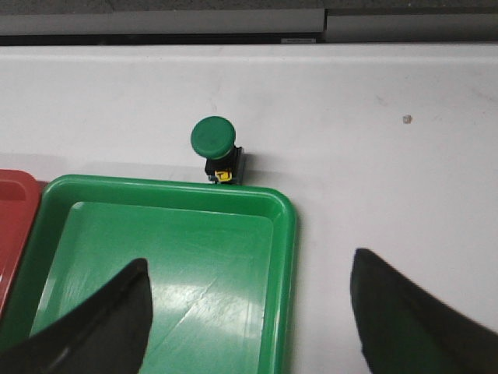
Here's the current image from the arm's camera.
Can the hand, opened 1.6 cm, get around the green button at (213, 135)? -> no
